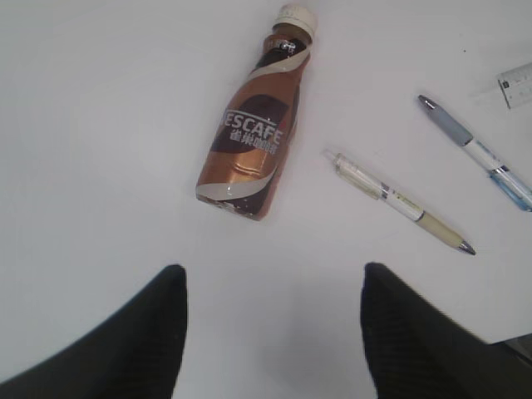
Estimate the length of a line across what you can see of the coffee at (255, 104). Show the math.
Actual size ≈ 5.1 cm
Edges: (233, 96), (296, 120)
Size in pixels = √((296 - 233)² + (120 - 96)²) = 67 px
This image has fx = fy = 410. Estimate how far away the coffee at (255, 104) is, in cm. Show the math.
Distance = focal length × actual size / size in pixels = 410 × 5.1 / 67 = 31.2 cm
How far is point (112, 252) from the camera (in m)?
0.34
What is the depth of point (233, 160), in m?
0.29
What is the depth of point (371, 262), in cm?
34.8
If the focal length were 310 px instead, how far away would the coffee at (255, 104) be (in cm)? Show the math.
Distance = focal length × actual size / size in pixels = 310 × 5.1 / 67 = 23.6 cm
